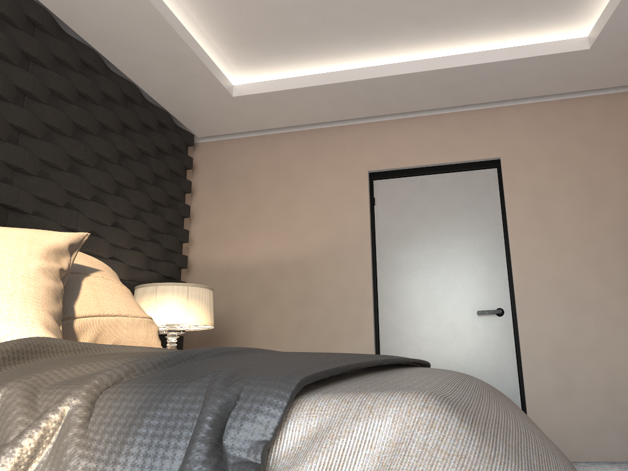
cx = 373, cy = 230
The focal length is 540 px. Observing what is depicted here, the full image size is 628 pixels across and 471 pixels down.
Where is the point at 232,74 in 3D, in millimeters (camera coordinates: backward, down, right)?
(-3851, -1111, -1007)

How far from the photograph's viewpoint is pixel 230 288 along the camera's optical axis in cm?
414

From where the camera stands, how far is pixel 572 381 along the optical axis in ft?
11.5

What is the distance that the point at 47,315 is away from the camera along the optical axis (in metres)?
1.19

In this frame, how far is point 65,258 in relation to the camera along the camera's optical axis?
139 centimetres

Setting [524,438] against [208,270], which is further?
[208,270]

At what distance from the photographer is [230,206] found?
4.31m

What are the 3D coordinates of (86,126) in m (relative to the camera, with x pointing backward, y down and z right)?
(-3.07, -0.59, -1.63)

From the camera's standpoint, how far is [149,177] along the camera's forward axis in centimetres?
366

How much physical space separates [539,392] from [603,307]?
2.33ft

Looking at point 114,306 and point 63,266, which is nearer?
point 63,266

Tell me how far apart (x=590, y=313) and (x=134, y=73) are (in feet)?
11.1

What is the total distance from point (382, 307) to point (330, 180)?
1065 mm

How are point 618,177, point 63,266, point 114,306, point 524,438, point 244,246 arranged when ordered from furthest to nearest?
1. point 244,246
2. point 618,177
3. point 114,306
4. point 63,266
5. point 524,438

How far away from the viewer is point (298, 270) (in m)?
4.06

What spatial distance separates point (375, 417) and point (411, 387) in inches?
4.5

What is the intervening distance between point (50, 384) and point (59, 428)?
0.09 m

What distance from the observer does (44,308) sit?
46.8 inches

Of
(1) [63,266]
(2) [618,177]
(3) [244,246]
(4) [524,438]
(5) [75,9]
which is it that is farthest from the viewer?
(3) [244,246]

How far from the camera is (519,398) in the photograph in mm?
3604

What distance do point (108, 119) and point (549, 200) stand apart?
116 inches

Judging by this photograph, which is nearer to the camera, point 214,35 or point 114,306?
point 114,306

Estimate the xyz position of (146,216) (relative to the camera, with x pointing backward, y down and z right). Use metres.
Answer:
(-3.64, -0.09, -1.53)
